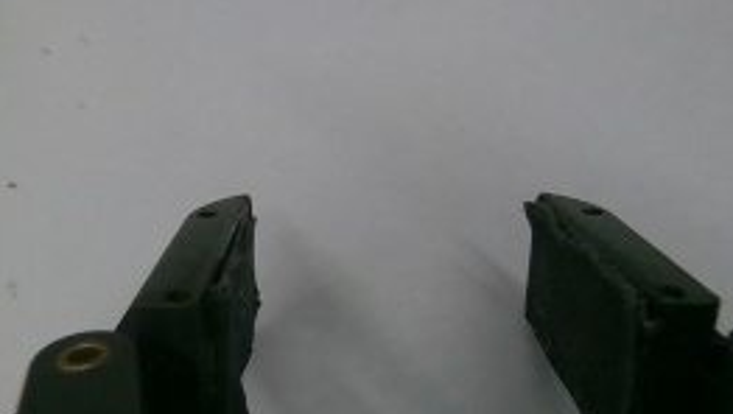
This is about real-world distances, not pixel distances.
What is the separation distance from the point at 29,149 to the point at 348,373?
0.090 meters

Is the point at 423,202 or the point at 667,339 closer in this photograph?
the point at 667,339

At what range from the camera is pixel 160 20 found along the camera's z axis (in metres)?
0.151

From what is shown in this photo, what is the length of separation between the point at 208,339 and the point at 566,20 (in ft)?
0.389

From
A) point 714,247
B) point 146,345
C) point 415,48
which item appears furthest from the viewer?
point 415,48

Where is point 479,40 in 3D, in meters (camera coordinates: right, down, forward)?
(0.027, -0.040, 0.146)

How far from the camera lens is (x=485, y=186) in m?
0.130

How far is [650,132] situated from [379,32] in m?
0.066

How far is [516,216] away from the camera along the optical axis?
0.425ft

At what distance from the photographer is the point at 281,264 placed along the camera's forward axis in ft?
0.412

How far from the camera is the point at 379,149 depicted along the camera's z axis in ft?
0.438

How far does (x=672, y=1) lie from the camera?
150 millimetres

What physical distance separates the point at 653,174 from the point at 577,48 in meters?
0.035

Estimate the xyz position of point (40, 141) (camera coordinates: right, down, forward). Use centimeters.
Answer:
(-7.6, -1.5, 13.9)

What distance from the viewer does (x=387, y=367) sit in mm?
115

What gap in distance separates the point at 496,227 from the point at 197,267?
0.070 metres

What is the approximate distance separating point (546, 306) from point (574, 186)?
1.65 inches

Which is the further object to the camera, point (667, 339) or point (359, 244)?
point (359, 244)

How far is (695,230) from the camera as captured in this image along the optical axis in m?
0.126

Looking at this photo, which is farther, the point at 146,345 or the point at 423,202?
the point at 423,202

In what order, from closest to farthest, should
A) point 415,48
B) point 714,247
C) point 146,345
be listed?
point 146,345
point 714,247
point 415,48

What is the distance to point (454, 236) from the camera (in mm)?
126

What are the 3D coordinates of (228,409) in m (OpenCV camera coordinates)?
(-0.018, 0.026, 0.076)
